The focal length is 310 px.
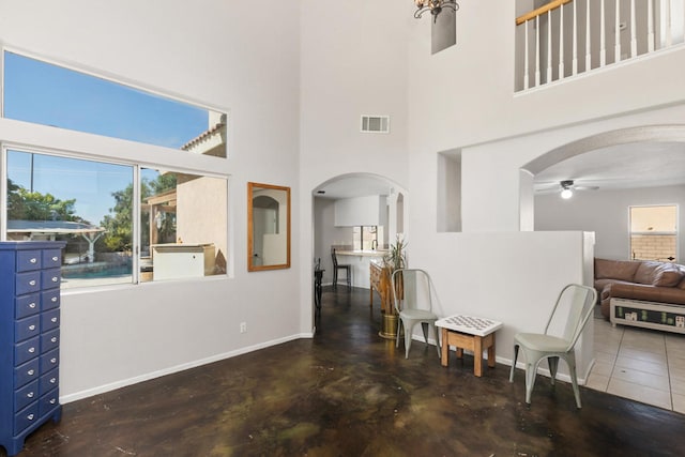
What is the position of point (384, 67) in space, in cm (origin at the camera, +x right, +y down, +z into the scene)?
(62, -235, 450)

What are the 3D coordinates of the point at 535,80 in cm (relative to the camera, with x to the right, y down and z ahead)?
(220, -168, 350)

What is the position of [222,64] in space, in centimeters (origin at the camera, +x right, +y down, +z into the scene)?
(-145, -197, 369)

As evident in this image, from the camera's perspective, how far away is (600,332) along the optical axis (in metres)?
4.72

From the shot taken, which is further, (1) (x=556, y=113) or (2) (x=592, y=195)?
(2) (x=592, y=195)

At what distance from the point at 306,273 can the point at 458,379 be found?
2338 mm

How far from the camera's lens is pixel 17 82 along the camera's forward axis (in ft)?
8.59

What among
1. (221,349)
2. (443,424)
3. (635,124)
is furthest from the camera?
(221,349)

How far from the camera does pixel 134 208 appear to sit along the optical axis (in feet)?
10.5

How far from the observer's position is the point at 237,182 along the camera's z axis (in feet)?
12.5

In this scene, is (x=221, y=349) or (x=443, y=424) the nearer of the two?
(x=443, y=424)

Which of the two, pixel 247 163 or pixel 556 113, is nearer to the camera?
pixel 556 113

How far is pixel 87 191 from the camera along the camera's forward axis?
2.95m

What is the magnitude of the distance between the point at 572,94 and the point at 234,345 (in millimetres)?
4685

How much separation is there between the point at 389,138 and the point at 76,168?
3636 millimetres

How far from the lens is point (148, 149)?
3.18 meters

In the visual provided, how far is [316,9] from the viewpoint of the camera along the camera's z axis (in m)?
4.42

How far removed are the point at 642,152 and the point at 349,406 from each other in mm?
5150

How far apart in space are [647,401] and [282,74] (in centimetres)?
532

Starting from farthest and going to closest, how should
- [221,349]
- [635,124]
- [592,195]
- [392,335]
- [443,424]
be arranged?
1. [592,195]
2. [392,335]
3. [221,349]
4. [635,124]
5. [443,424]

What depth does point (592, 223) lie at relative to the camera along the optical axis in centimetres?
725

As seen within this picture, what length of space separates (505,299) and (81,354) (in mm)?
4344

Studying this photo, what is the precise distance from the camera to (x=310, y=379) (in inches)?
124
